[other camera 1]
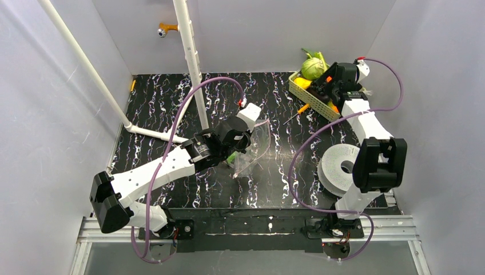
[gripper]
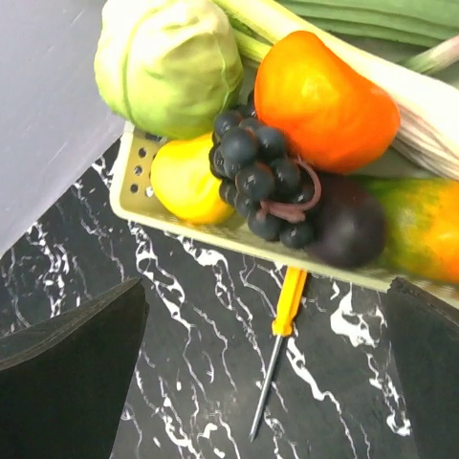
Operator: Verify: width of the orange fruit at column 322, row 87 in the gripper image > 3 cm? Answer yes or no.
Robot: Yes.
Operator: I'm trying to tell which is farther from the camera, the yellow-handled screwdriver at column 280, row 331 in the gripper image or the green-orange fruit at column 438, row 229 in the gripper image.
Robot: The yellow-handled screwdriver.
